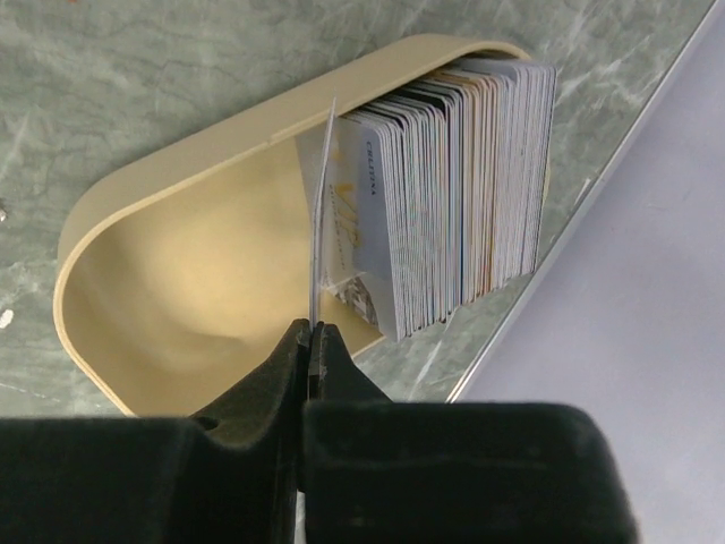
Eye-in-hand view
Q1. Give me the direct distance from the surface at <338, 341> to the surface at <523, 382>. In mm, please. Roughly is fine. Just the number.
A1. 278

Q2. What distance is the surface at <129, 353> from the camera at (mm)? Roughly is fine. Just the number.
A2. 188

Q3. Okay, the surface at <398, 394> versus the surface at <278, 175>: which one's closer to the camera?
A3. surface at <278, 175>

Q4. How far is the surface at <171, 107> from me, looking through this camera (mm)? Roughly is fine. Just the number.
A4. 166

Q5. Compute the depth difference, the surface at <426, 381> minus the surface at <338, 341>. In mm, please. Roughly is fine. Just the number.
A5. 195

